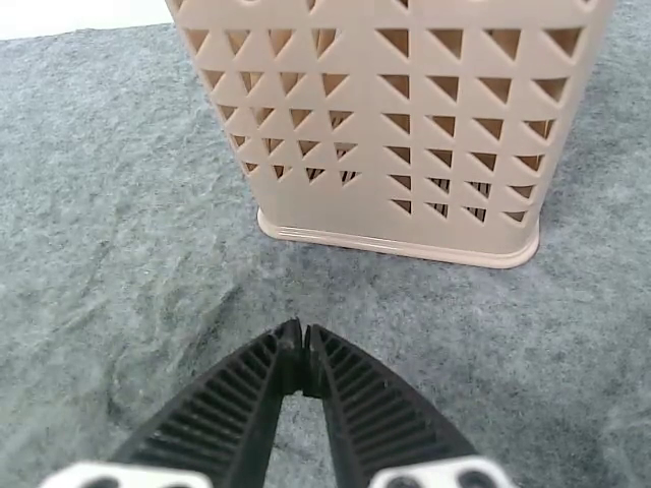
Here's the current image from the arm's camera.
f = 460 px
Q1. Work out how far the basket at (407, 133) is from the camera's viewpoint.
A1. Around 16.5cm.

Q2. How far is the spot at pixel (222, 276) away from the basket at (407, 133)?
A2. They're about 11.6cm apart.

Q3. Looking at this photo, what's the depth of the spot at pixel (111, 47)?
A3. 36.8cm.

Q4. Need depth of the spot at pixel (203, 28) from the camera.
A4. Close to 15.2cm.

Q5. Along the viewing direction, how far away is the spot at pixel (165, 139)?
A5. It's roughly 29.2cm from the lens.

